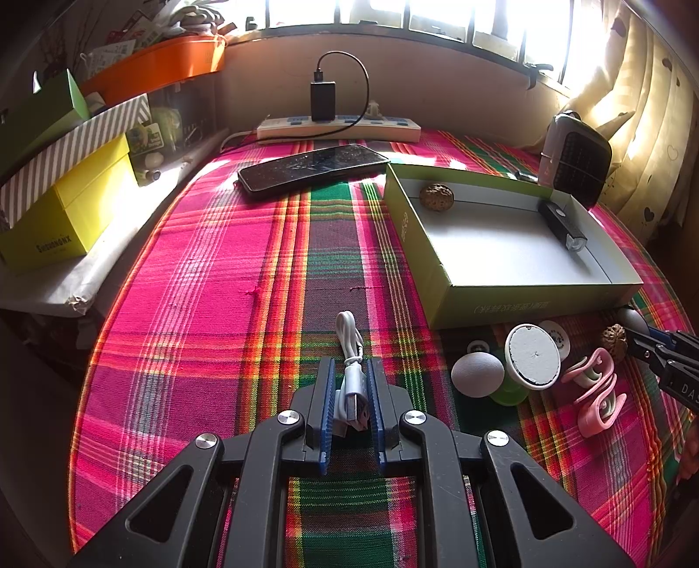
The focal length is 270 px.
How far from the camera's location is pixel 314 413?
79 mm

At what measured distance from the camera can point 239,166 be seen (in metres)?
0.289

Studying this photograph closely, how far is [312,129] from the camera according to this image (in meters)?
0.345

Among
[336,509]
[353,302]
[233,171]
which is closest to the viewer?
[336,509]

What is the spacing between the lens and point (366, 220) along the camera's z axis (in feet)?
0.701

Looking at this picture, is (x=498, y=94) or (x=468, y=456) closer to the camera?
(x=468, y=456)

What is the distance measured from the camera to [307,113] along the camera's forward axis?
0.462m

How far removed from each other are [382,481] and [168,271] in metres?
0.195

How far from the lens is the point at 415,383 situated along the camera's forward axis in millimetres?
127

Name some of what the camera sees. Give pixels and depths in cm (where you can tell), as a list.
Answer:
- phone [313,168]: 25.4 cm
- power strip [378,132]: 35.7 cm
- coiled white USB cable [348,341]

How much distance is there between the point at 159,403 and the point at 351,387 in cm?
10.5

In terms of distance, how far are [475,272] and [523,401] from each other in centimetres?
9.6

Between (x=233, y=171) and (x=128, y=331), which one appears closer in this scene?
(x=128, y=331)

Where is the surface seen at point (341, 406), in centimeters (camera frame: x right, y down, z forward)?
(-0.3, 4.6, 10.6)

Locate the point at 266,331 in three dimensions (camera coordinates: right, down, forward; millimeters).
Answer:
(-46, 19, 143)

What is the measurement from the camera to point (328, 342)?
0.141m

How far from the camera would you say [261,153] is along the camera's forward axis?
324 mm

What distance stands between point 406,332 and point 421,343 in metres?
0.011
